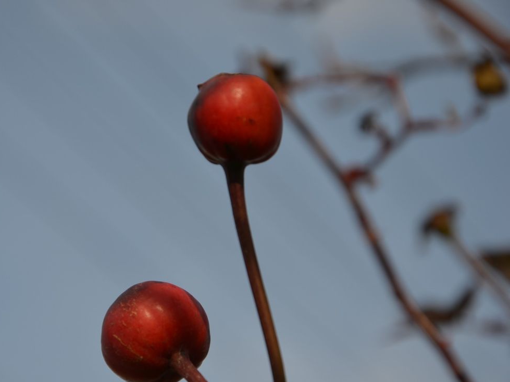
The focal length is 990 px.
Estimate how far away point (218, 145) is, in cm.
11.9
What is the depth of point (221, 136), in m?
0.119
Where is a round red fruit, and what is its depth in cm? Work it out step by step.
Position in the image: (153, 332)
Edges: (107, 364), (199, 304)
Apparent size = sqrt((199 - 107)^2 + (364 - 304)^2) = 110 px
Real size: about 1.4 cm
Distance = focal length * real size / apparent size = 990 * 1.4 / 110 = 12.6 cm
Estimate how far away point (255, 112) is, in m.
0.119
